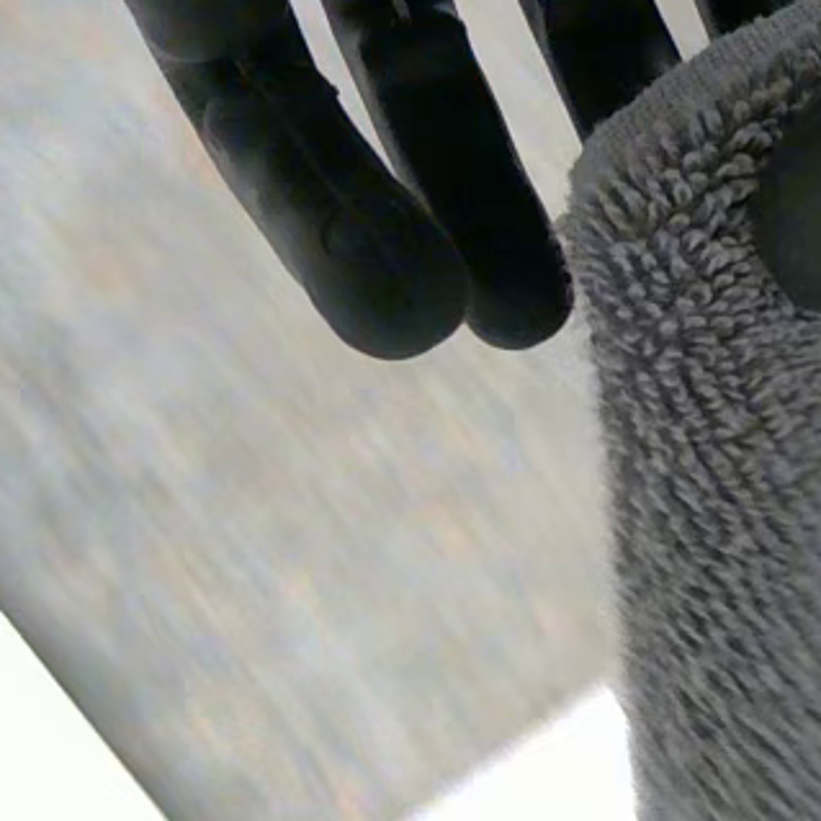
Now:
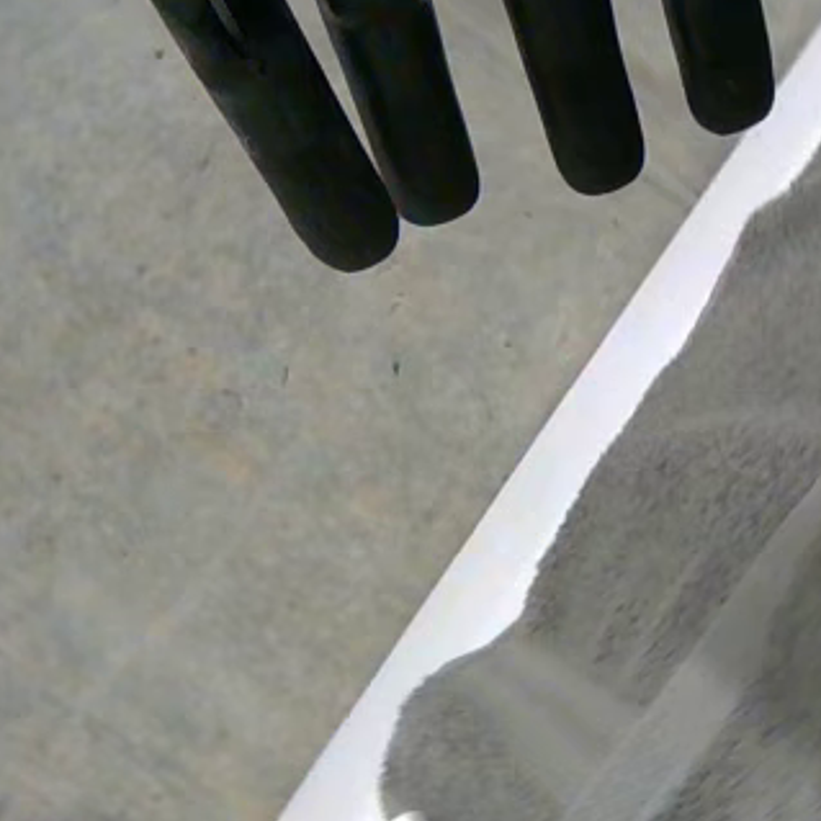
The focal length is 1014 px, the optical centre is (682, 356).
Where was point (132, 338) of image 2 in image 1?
[416, 396]
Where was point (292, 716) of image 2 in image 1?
[422, 765]
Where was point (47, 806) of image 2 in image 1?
[209, 757]
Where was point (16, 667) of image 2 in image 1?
[229, 634]
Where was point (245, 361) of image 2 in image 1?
[498, 448]
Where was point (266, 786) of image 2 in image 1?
[379, 815]
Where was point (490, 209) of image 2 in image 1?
hidden
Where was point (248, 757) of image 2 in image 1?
[374, 784]
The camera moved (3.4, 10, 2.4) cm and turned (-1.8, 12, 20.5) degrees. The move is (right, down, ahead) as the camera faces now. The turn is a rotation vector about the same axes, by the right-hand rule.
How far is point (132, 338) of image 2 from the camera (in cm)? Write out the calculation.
Match in image 1: (416, 396)
Lens distortion: small
Without the rotation = (416, 396) rotated by (1.8, -12, -20.5) degrees = (206, 504)
Shift in y = 504 − 338 = 166 px
Pixels from centre = 504 − 356 = 148 px
Depth = (focal length × move down − pixels from centre × move ahead) ÷ shift = (1014 × 10 − 148 × 2.4) ÷ 166 = (10140 − 355.2) ÷ 166 = 9784.8 ÷ 166 = 58.9 cm
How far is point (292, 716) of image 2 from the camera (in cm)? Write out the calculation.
Match in image 1: (422, 765)
Lens distortion: small
Without the rotation = (422, 765) rotated by (1.8, -12, -20.5) degrees = (358, 860)
Shift in y = 860 − 716 = 144 px
Pixels from centre = 860 − 356 = 504 px
Depth = (focal length × move down − pixels from centre × move ahead) ÷ shift = (1014 × 10 − 504 × 2.4) ÷ 144 = (10140 − 1209.6) ÷ 144 = 8930.4 ÷ 144 = 62.0 cm
